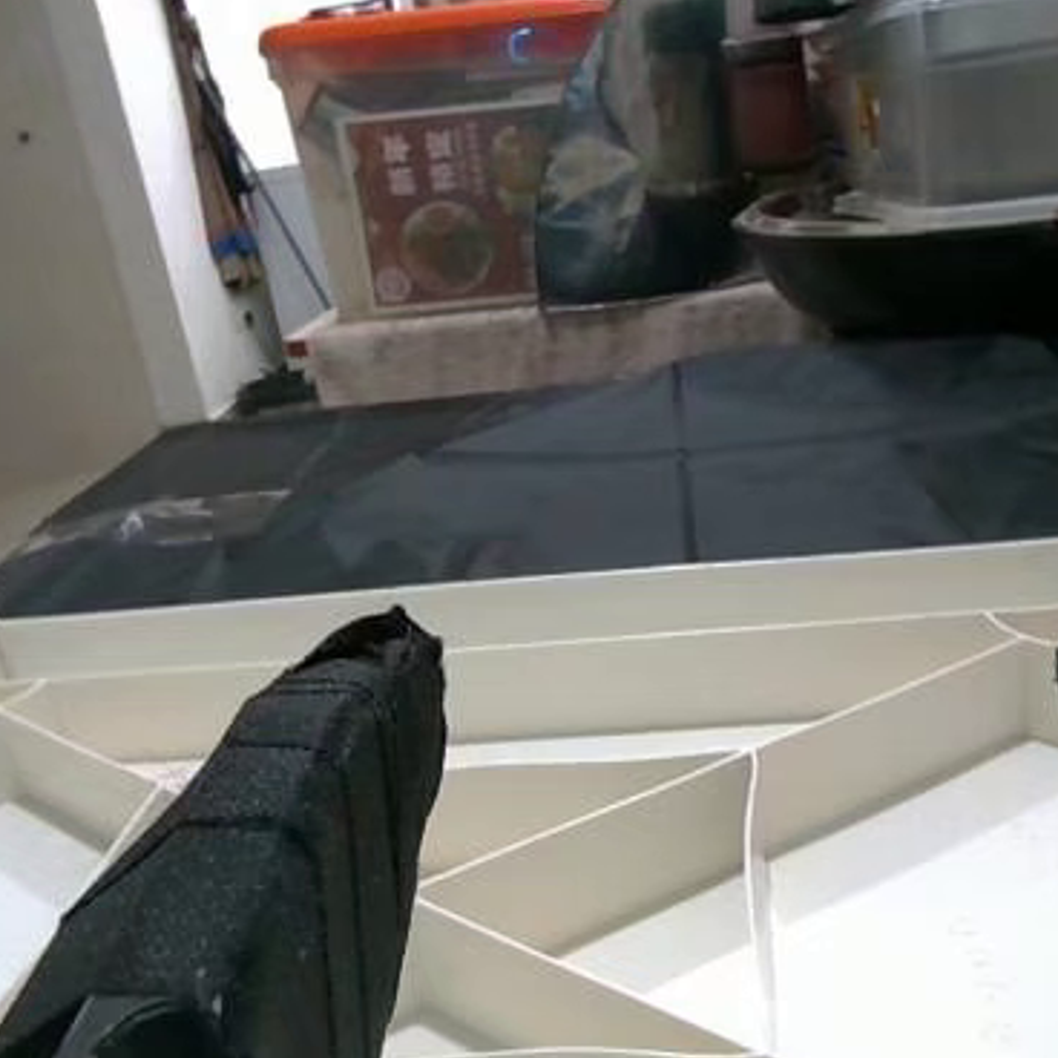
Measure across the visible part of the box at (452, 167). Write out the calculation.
Real size ~ 28.2 cm
Opposite edges: (436, 8), (466, 306)
Apparent size = sqrt((466 - 436)**2 + (306 - 8)**2) = 300 px
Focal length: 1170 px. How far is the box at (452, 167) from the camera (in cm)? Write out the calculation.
Distance from the camera = focal length * real size / apparent size = 1170 * 28.2 / 300 = 110.0 cm
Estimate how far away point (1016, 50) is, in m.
0.736
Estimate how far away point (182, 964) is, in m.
0.061
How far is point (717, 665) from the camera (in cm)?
38.3
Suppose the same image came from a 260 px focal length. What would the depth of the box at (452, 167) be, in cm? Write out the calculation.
Distance from the camera = focal length * real size / apparent size = 260 * 28.2 / 300 = 24.4 cm
